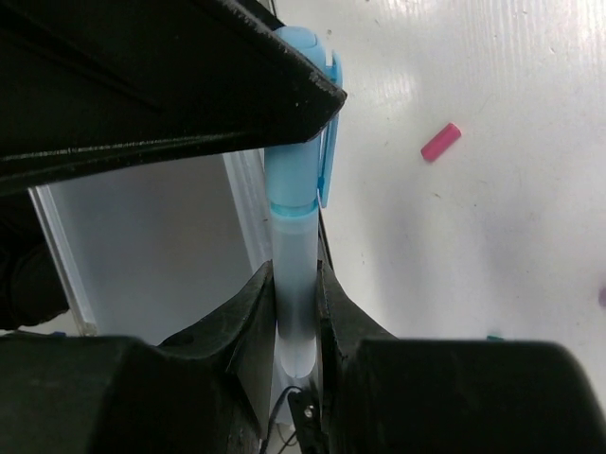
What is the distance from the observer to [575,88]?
236 mm

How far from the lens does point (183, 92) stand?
0.230 ft

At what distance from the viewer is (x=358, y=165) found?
328mm

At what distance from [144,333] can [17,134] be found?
59.8 cm

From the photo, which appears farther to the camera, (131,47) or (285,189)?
(285,189)

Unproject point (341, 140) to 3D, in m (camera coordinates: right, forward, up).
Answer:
(0.027, 0.329, 0.075)

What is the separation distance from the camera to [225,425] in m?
0.064

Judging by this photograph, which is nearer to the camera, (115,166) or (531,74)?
(115,166)

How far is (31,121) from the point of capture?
6.8 centimetres

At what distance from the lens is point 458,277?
1.008 ft

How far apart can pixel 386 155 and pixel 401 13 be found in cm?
10.7

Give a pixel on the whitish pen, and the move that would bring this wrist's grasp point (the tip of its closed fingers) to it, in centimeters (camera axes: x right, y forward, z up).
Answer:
[292,236], offset (0.0, -4.5, 1.5)

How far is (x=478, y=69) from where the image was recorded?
0.261m

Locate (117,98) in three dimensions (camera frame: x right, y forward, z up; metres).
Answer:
(-0.036, 0.068, 0.023)

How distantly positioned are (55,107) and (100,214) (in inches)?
22.49

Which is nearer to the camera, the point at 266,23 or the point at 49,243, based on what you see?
the point at 266,23

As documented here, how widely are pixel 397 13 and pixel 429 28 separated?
28 millimetres

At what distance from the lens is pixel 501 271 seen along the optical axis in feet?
0.946
